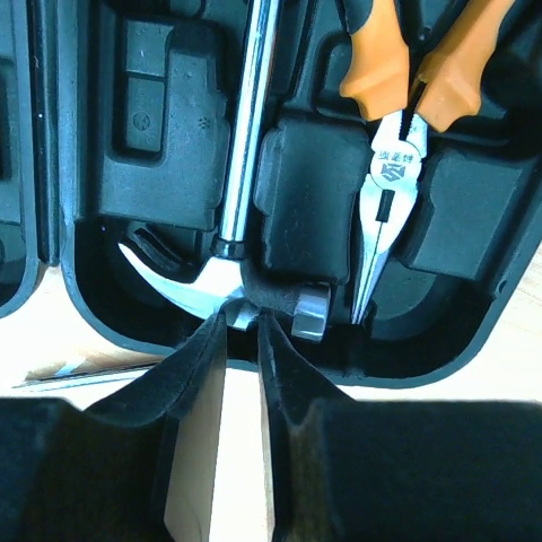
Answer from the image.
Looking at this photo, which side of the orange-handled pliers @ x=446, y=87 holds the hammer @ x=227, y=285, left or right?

Left

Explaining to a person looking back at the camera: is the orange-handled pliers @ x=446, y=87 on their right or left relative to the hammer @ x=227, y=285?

Left

